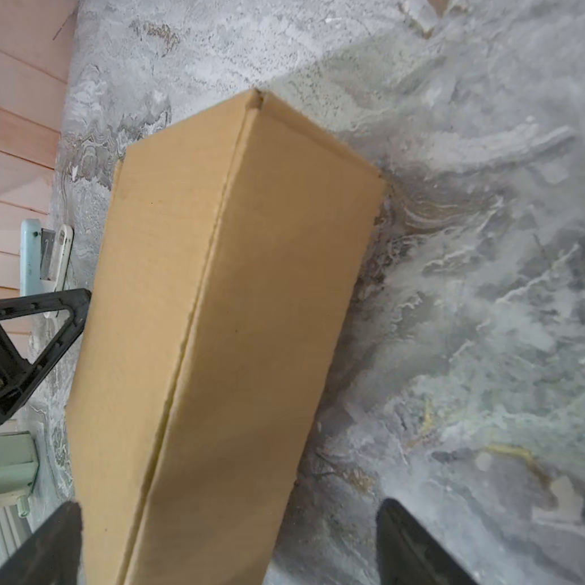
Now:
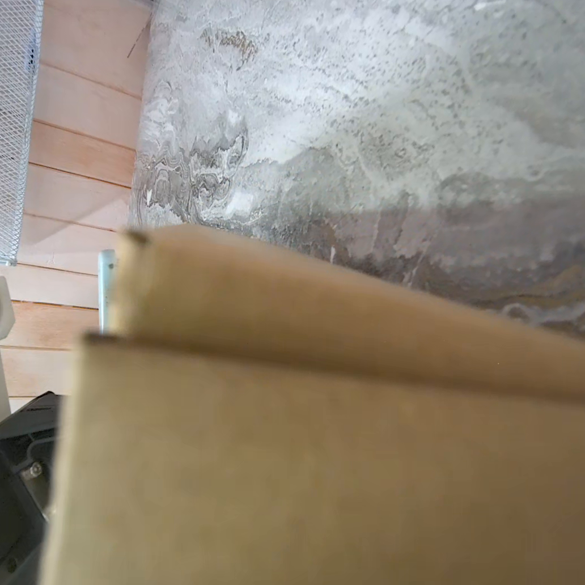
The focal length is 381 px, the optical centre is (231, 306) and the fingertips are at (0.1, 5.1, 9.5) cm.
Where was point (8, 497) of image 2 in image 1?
out of view
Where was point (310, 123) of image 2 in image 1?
[220, 100]
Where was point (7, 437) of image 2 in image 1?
out of view
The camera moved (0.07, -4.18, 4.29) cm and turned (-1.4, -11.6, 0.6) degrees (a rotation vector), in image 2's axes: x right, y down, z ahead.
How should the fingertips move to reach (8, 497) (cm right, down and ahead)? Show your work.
Same point in image 1: out of view, so can't triangulate
Estimated depth ≈ 16.6 cm
Right of the camera ≈ -9.7 cm
Down from the camera ≈ 7.8 cm
Offset = (right, down, depth) - fingertips = (-9.7, 7.8, 16.6) - (0.1, 5.1, 9.5) = (-9.8, 2.7, 7.1) cm
Between the fingers? no
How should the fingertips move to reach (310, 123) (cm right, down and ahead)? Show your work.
Same point in image 1: (220, 100)
Lens distortion: small, but non-square pixels can throw off triangulation
Estimated depth ≈ 19.0 cm
Right of the camera ≈ 3.9 cm
Down from the camera ≈ -8.5 cm
Offset = (right, down, depth) - fingertips = (3.9, -8.5, 19.0) - (0.1, 5.1, 9.5) = (3.8, -13.6, 9.5) cm
Between the fingers? no
